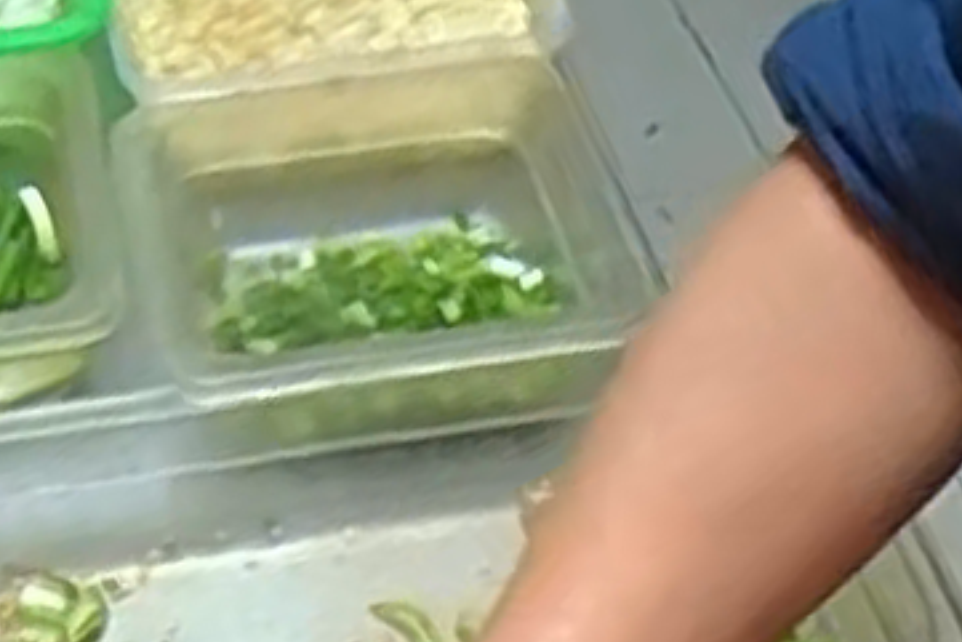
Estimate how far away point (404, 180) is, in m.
0.641
